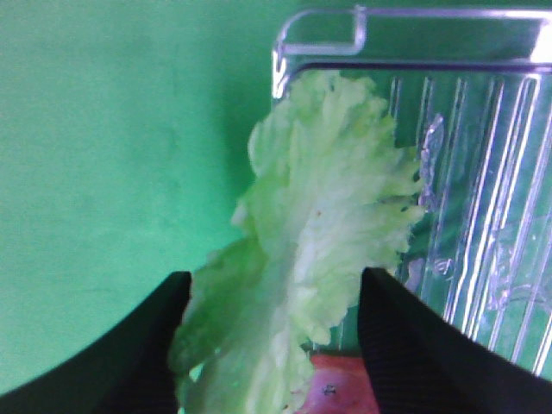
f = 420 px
(1) what is distance between the surface at [329, 124] and the surface at [512, 138]
Solution: Around 71 mm.
(2) Say which is nearer to the lens: the surface at [461, 401] or the surface at [329, 124].
Solution: The surface at [461, 401].
(3) Compare the depth of the surface at [493, 36] and the surface at [72, 375]. Which is farther?
Solution: The surface at [493, 36].
